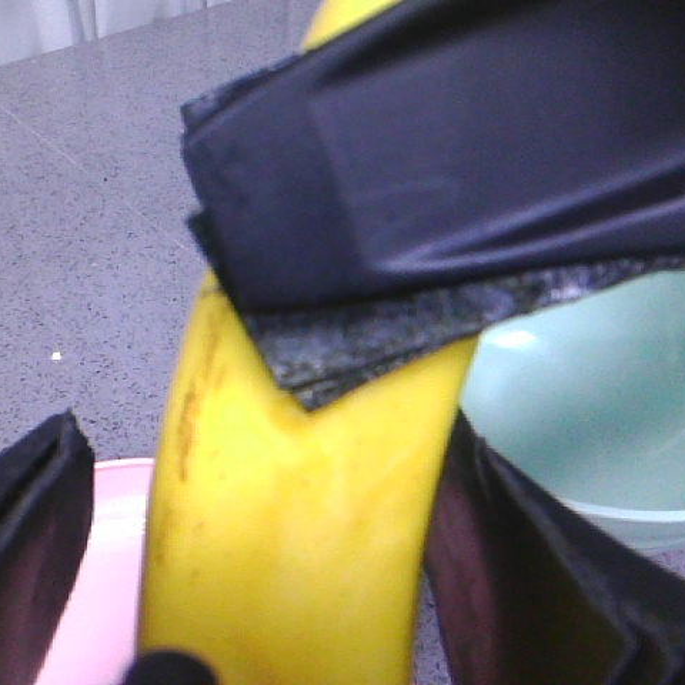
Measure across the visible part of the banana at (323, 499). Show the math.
Actual size ≈ 3.5 cm
Edges: (156, 467), (426, 520)
Size in the image = √((426 - 156)² + (520 - 467)²) = 275 px
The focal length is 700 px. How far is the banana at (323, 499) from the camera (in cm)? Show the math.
Distance from the camera = focal length × actual size / size in the image = 700 × 3.5 / 275 = 8.9 cm
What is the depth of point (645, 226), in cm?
6.9
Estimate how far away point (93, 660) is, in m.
0.260
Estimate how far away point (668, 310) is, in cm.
33.1
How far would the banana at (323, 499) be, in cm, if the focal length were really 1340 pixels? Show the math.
Distance from the camera = focal length × actual size / size in the image = 1340 × 3.5 / 275 = 17.1 cm
